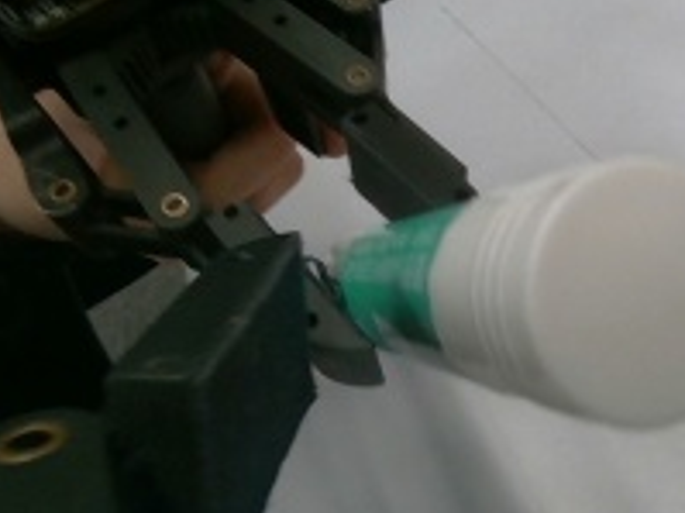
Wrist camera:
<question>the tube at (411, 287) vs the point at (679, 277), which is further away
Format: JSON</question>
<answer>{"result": "tube at (411, 287)"}</answer>
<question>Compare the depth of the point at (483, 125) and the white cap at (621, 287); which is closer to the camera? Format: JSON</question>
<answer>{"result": "white cap at (621, 287)"}</answer>
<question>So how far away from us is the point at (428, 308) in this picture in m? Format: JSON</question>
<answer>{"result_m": 0.093}</answer>
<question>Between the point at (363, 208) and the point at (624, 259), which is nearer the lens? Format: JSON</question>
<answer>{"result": "point at (624, 259)"}</answer>
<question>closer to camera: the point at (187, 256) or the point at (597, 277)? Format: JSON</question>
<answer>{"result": "point at (597, 277)"}</answer>
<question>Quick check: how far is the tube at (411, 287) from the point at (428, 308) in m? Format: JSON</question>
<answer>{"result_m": 0.007}</answer>
